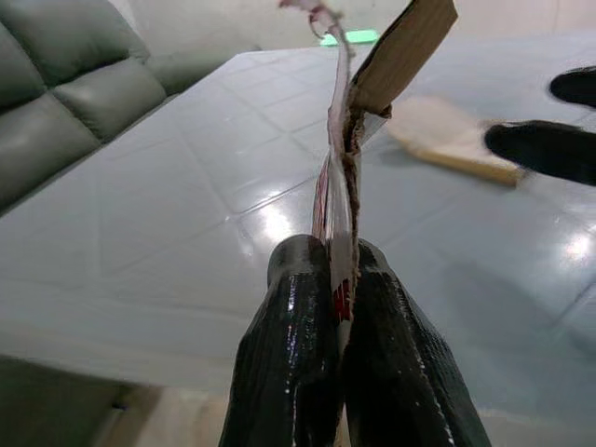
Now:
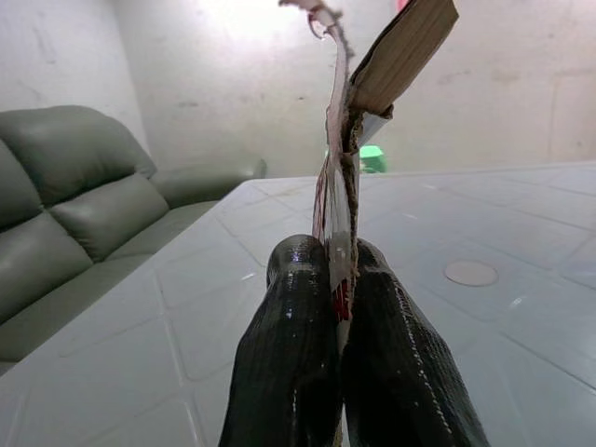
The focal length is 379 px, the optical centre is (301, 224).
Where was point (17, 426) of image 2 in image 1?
[92, 186]
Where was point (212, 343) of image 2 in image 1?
[214, 149]
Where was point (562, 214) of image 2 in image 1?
[501, 73]
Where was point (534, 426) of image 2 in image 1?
[412, 172]
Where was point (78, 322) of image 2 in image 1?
[114, 144]
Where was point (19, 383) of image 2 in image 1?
[84, 171]
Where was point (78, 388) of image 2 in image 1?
[125, 172]
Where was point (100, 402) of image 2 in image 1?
[142, 176]
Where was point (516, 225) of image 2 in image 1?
[460, 81]
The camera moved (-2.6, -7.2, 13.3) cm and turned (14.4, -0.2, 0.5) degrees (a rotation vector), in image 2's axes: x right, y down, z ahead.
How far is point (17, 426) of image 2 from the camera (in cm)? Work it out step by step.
Match in image 1: (92, 186)
Lens distortion: small
With the camera's turn undone = (92, 186) rotated by (-14.4, 0.2, -0.5) degrees = (92, 284)
Shift in y = 284 − 426 = -142 px
Pixels from centre = 284 − 224 = 60 px
Depth = (focal length × move down − pixels from centre × move ahead) ÷ shift = (379 × (-7.2) − 60 × 13.3) ÷ (-142) = (-2728.8 − 798) ÷ (-142) = -3526.8 ÷ (-142) = 24.8 cm
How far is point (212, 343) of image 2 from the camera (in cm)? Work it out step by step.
Match in image 1: (214, 149)
Lens distortion: small
With the camera's turn undone = (214, 149) rotated by (-14.4, 0.2, -0.5) degrees = (217, 246)
Shift in y = 246 − 343 = -97 px
Pixels from centre = 246 − 224 = 22 px
Depth = (focal length × move down − pixels from centre × move ahead) ÷ shift = (379 × (-7.2) − 22 × 13.3) ÷ (-97) = (-2728.8 − 292.6) ÷ (-97) = -3021.4 ÷ (-97) = 31.1 cm
